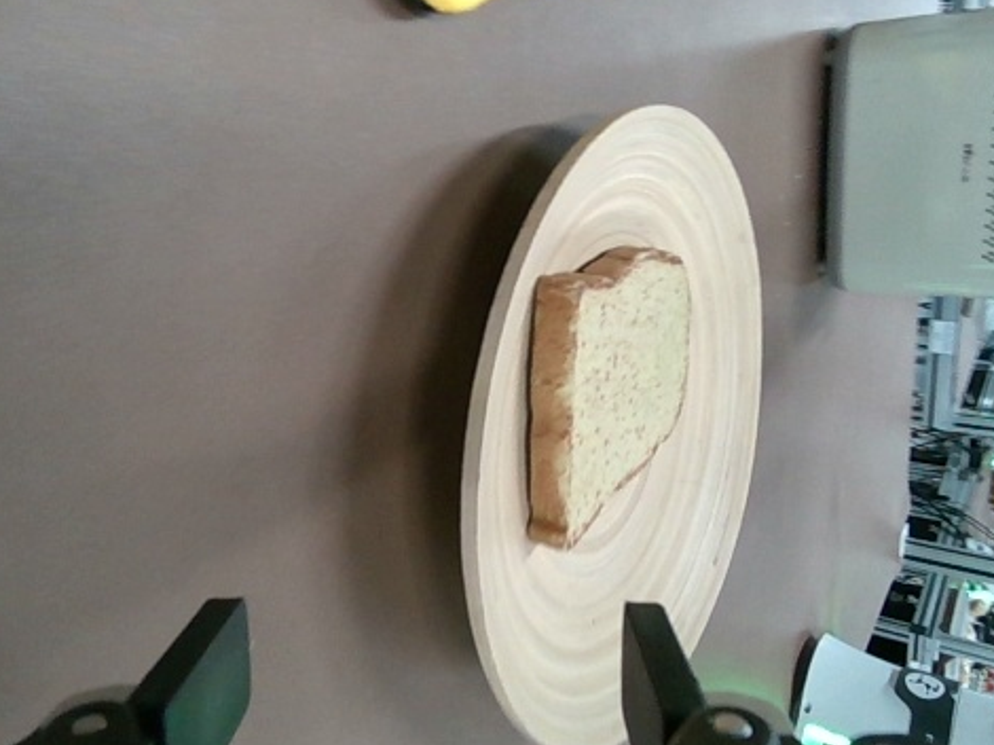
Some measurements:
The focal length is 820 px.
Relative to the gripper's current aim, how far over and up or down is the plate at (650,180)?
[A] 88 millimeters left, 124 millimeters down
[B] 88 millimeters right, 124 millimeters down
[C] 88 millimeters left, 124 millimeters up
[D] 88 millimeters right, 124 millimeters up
[D] 88 millimeters right, 124 millimeters up
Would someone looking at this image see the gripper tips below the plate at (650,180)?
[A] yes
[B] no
[A] yes
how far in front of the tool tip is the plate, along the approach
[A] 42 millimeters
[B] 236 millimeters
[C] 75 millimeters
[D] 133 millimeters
[B] 236 millimeters
